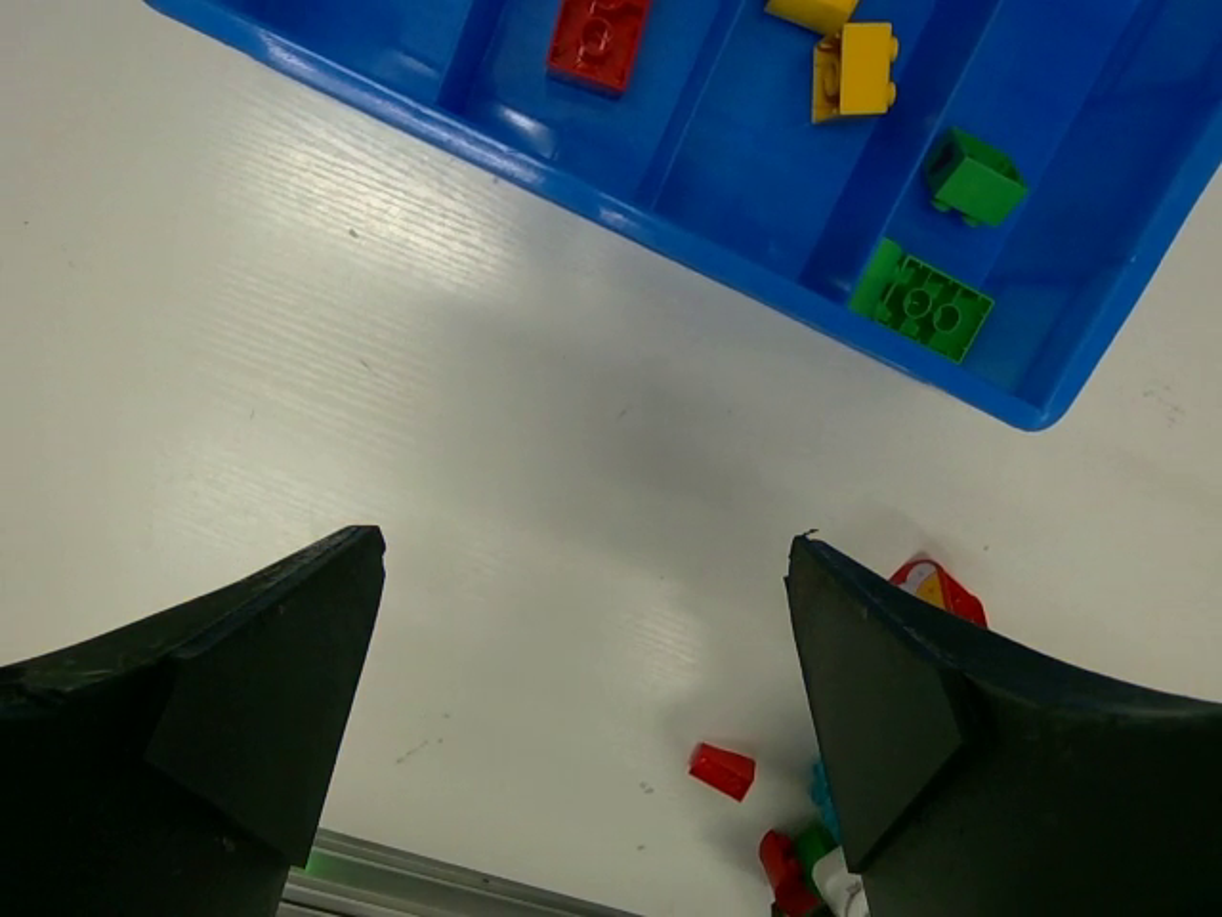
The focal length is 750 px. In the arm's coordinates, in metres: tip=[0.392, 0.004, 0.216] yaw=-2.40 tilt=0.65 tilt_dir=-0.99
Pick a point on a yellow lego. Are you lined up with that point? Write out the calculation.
Yellow lego: at (854, 58)
Spot straight below the gripper: (546, 395)
Gap right in the image ≈ 0.117 m
Gap up in the image ≈ 0.135 m
Image right, in the arm's axes = (cos(yaw), sin(yaw)) = (cos(-2.40), sin(-2.40)) = (-0.737, -0.675)
Image up, in the arm's axes = (-sin(yaw), cos(yaw)) = (0.675, -0.737)
Move = gap right × image right + gap up × image up = 0.117 × (-0.737, -0.675) + 0.135 × (0.675, -0.737) = (0.005, -0.178) m
New position = tip + move = (0.392, 0.004) + (0.005, -0.178) = (0.397, -0.174) m
Length of the move = √(0.005² + (-0.178)²) = 0.178 m
Lined up (within 0.02 m)? 0.178 ≥ 0.02, so no
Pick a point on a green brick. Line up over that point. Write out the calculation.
Green brick: at (974, 180)
Spot straight below the gripper: (546, 395)
Gap right in the image ≈ 0.171 m
Gap up in the image ≈ 0.092 m
Image right, in the arm's axes = (cos(yaw), sin(yaw)) = (cos(-2.40), sin(-2.40)) = (-0.737, -0.675)
Image up, in the arm's axes = (-sin(yaw), cos(yaw)) = (0.675, -0.737)
Move = gap right × image right + gap up × image up = 0.171 × (-0.737, -0.675) + 0.092 × (0.675, -0.737) = (-0.064, -0.183) m
New position = tip + move = (0.392, 0.004) + (-0.064, -0.183) = (0.328, -0.179) m
Length of the move = √((-0.064)² + (-0.183)²) = 0.194 m
Lined up to begin with (within 0.02 m)? 0.194 ≥ 0.02, so no
